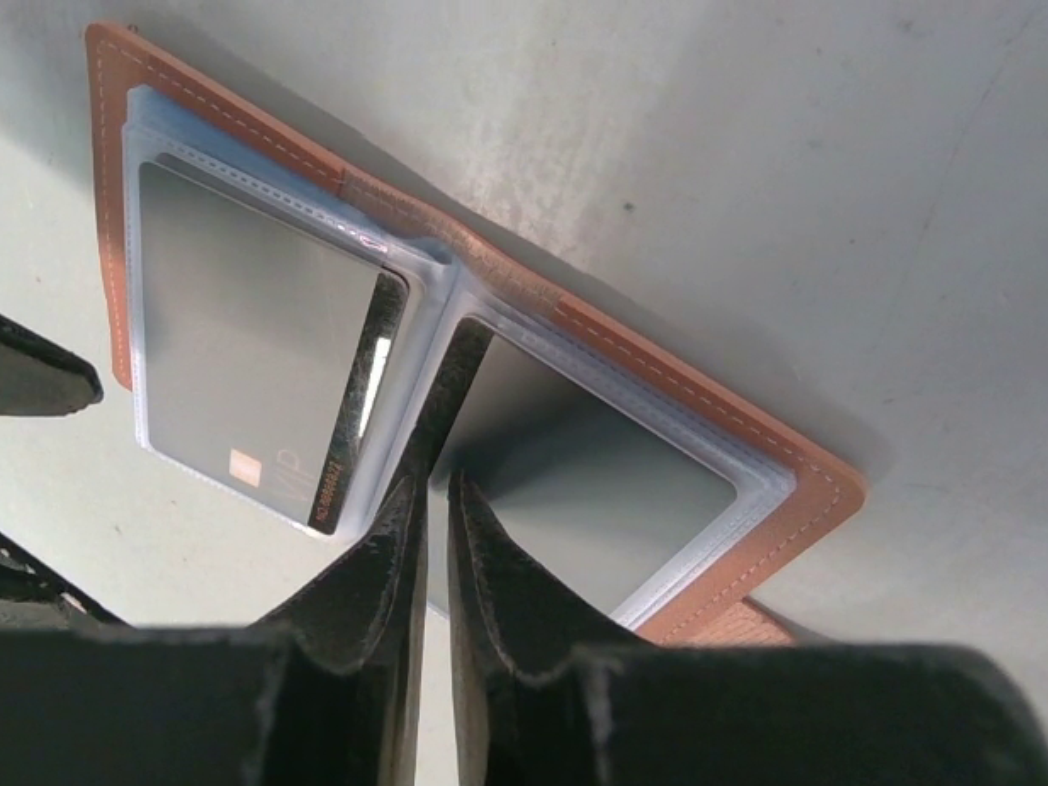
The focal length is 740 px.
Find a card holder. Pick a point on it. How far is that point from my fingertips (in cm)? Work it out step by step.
Where the fingertips would meet: at (436, 491), depth ≈ 14.9 cm
Card holder: at (304, 289), depth ≈ 13.8 cm
Forward = object depth - fingertip depth = 13.8 - 14.9 = -1.1 cm
Right of the fingertips ≈ -2.5 cm
Down from the fingertips ≈ -3.9 cm
Distance = sqrt(forward^2 + right^2 + down^2) = sqrt((-1.1)^2 + (-2.5)^2 + (-3.9)^2) = 4.8 cm
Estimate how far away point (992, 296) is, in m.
0.093
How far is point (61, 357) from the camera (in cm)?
15.2
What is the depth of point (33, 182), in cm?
18.0
